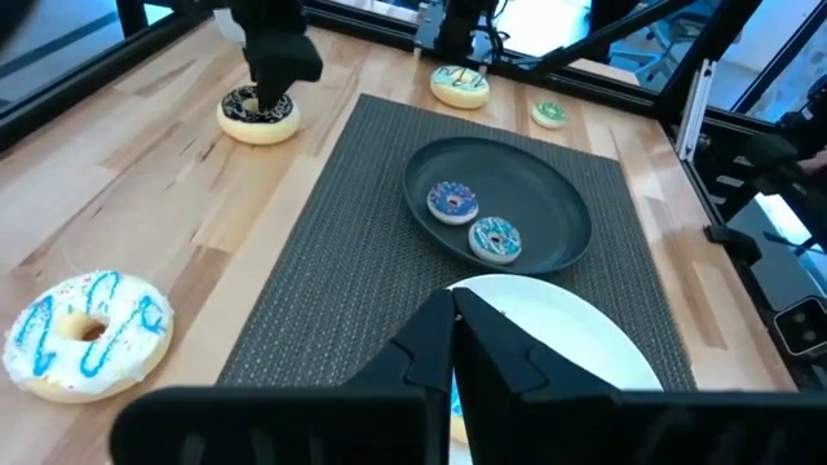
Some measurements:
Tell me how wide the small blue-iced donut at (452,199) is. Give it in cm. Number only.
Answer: 4.9
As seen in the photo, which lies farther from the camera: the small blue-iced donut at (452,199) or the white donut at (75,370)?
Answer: small blue-iced donut
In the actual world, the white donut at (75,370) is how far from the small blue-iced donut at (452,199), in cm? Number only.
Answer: 30.5
